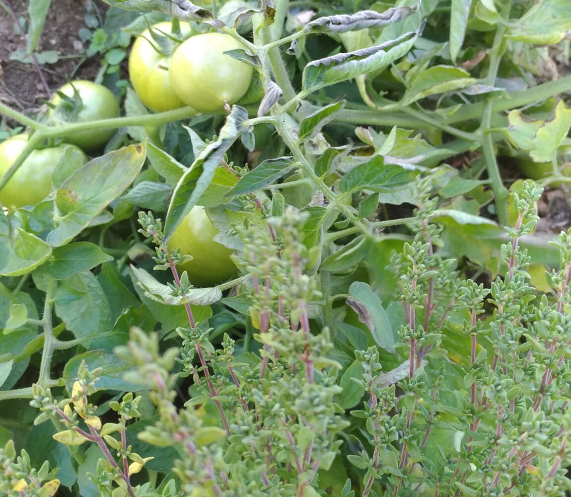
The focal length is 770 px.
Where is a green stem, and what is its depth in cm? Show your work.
Position in the image: (487, 124)
Edges: (501, 224), (506, 3)
Apparent size = √((506 - 501)² + (224 - 3)²) = 221 px
Real size ≈ 16.7 cm
Distance = focal length × real size / apparent size = 770 × 16.7 / 221 = 58.2 cm
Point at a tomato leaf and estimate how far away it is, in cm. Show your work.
Position in the image: (202, 171)
Edges: (164, 239), (243, 108)
Apparent size = √((243 - 164)² + (239 - 108)²) = 153 px
Real size ≈ 7.7 cm
Distance = focal length × real size / apparent size = 770 × 7.7 / 153 = 38.8 cm
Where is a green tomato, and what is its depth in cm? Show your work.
Position in the image: (154, 69)
Edges: (153, 109), (160, 22)
Apparent size = √((160 - 153)² + (109 - 22)²) = 87 px
Real size ≈ 6.7 cm
Distance = focal length × real size / apparent size = 770 × 6.7 / 87 = 59.3 cm
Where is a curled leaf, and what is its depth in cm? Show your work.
Position in the image: (360, 20)
Edges: (305, 28), (415, 11)
Apparent size = √((415 - 305)² + (28 - 11)²) = 111 px
Real size ≈ 6.5 cm
Distance = focal length × real size / apparent size = 770 × 6.5 / 111 = 45.1 cm
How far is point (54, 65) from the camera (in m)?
0.742
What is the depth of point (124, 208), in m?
0.562
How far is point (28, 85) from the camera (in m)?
0.736
